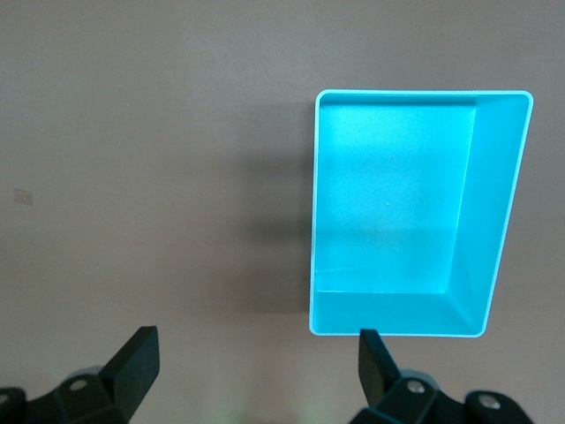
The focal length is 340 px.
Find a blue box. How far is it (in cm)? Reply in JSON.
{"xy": [417, 168], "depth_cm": 50.0}
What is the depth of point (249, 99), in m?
0.479
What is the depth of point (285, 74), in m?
0.468
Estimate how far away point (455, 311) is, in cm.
51.2
